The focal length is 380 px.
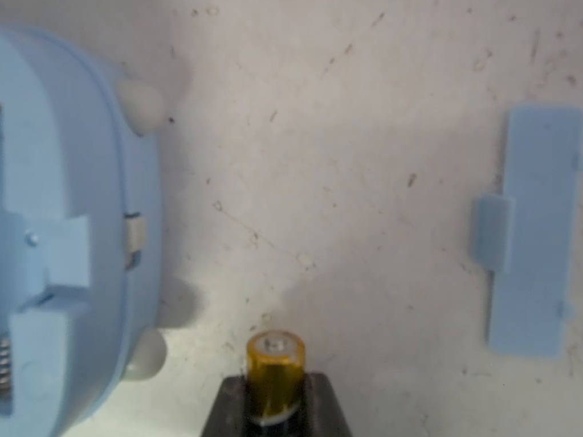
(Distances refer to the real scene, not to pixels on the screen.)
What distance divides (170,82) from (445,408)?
4.28 inches

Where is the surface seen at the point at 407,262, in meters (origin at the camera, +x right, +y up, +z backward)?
(0.030, -0.010, -0.103)

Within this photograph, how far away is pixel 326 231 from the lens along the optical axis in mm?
103

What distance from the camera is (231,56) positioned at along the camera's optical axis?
96 millimetres

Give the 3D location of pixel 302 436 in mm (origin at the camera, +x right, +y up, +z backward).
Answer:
(2, -45, -92)

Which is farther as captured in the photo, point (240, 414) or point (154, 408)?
point (154, 408)

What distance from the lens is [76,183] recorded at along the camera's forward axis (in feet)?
0.23

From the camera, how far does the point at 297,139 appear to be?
0.324ft

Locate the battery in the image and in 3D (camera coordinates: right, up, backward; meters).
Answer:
[274, 359], at (-0.004, -0.029, -0.089)

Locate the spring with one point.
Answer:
[1, 363]

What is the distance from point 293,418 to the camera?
91 millimetres

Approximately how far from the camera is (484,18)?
9.0 cm

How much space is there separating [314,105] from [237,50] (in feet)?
0.08

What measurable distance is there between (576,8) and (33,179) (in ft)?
0.40

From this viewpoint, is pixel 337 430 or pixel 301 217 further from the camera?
pixel 301 217

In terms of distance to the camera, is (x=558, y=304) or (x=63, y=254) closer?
(x=63, y=254)

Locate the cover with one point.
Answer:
[529, 235]

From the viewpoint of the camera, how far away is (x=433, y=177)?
0.10m

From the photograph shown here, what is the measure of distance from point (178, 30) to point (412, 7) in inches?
2.35

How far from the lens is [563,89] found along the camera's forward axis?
92mm
